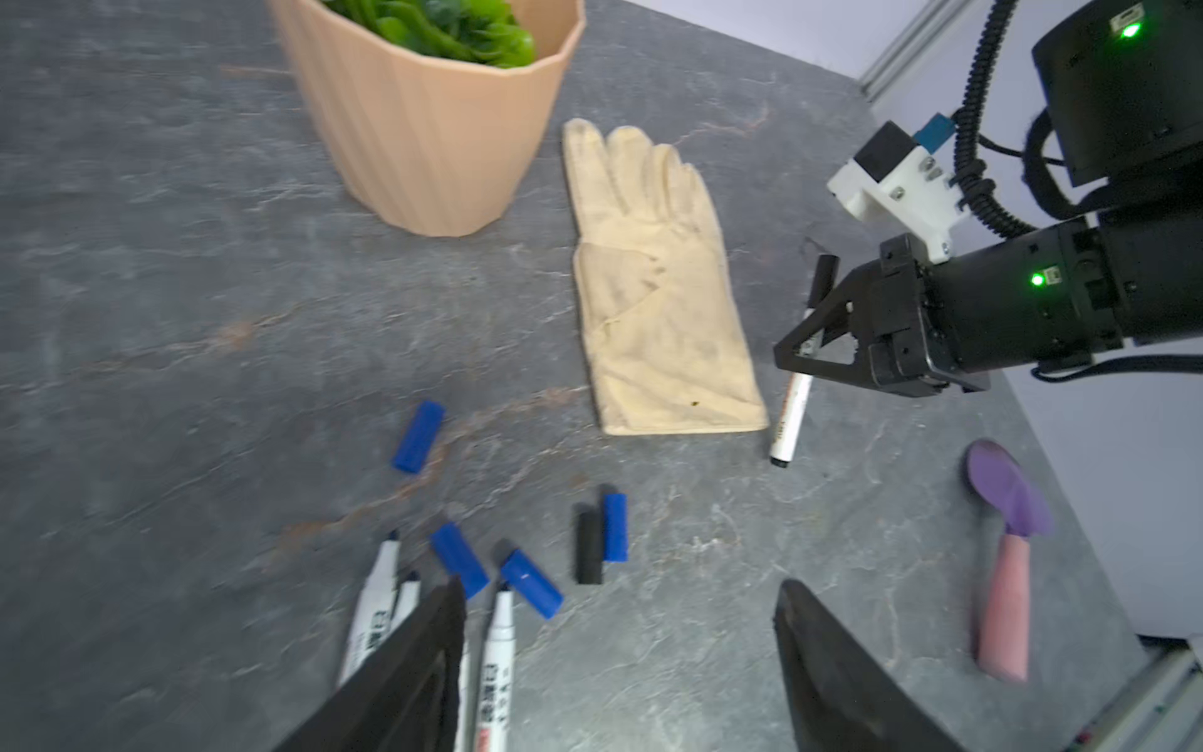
If the image's left-right axis were kept as is, which side of the white pen at (373,606) would the cream glove at (666,348) be on: left or right? -> Right
To narrow the gap between the cream glove at (666,348) and the white pen at (373,606) by nudging only the white pen at (373,606), which side of the white pen at (373,606) do you touch, left or right, in the camera's view? -> Left
If the photo is trimmed a little at a time from the bottom, which of the cream glove at (666,348) or the blue cap at (520,570) gets cut off first? -> The blue cap
